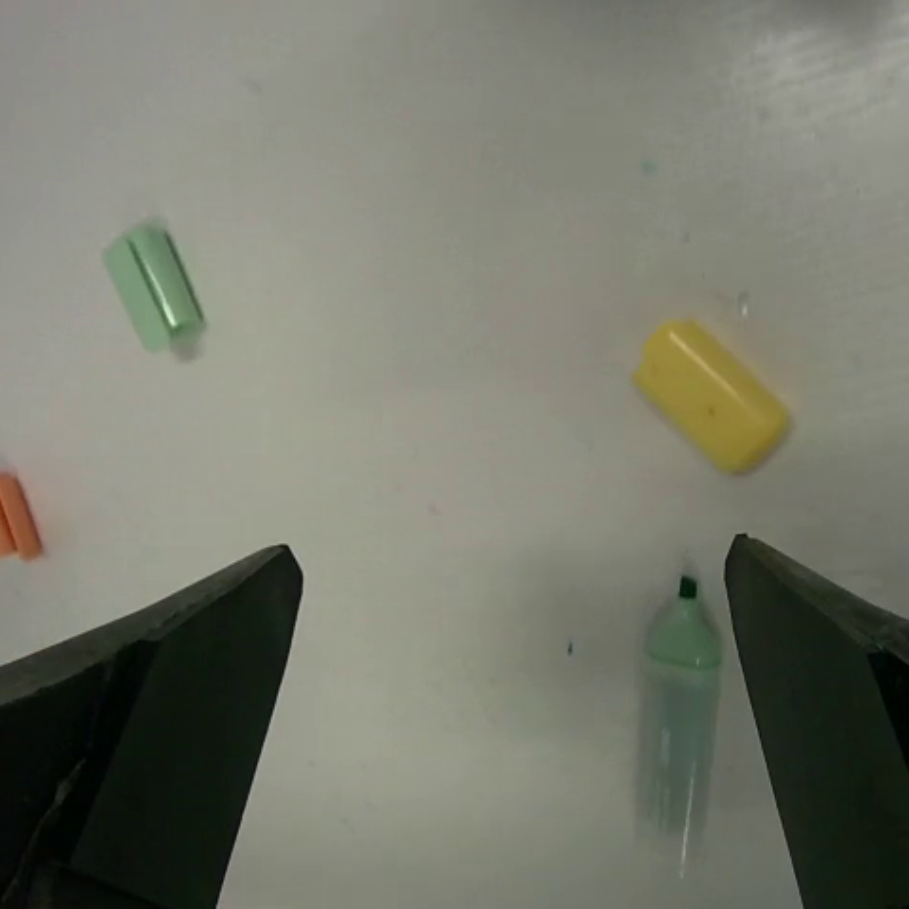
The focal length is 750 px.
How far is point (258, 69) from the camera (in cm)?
24.7
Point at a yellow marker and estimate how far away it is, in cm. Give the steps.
Location: (716, 402)
Endpoints: (651, 336), (768, 453)
Span in the image = sqrt((768 - 651)**2 + (453 - 336)**2) = 165 px
True span ~ 4.5 cm
Depth = focal length * true span / span in the image = 750 * 4.5 / 165 = 20.5 cm
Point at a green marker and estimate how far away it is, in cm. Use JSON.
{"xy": [682, 648], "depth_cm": 22.7}
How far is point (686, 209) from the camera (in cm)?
20.5
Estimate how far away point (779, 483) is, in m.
0.21
